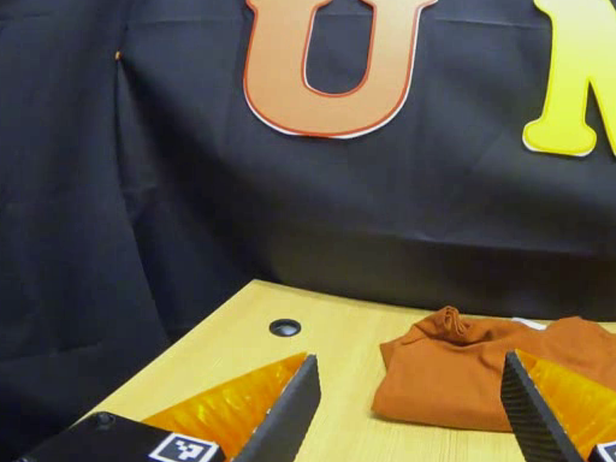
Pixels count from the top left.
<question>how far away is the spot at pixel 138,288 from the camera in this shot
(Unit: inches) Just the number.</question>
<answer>29.6</answer>
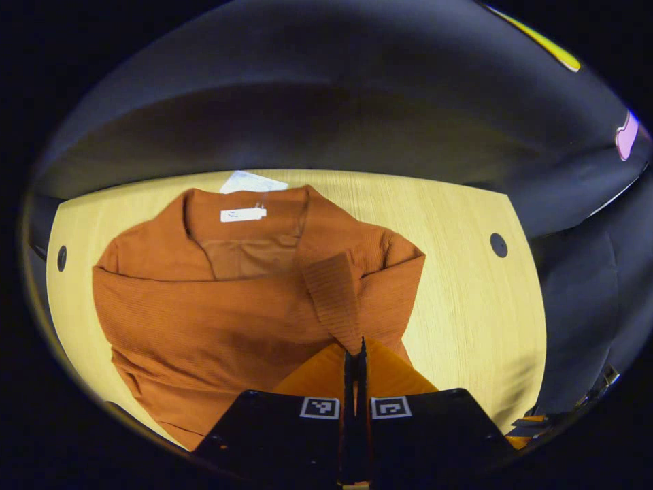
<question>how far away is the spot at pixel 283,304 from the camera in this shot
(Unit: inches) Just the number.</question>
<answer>7.1</answer>
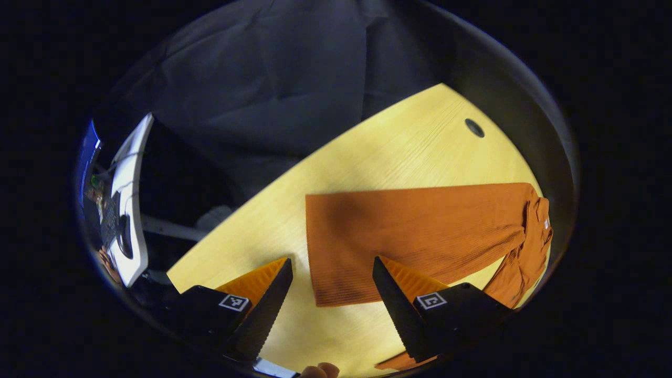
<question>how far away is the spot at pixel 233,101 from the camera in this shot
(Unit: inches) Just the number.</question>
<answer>13.4</answer>
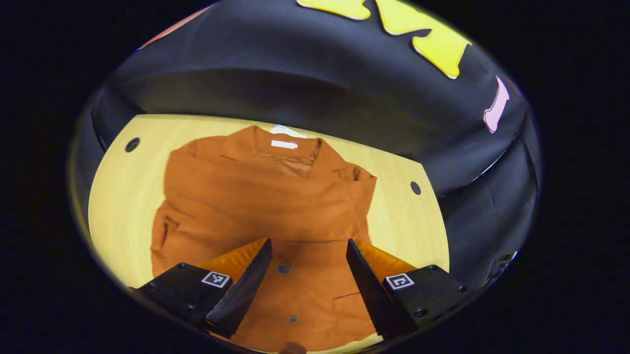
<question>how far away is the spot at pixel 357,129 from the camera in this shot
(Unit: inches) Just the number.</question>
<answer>14.2</answer>
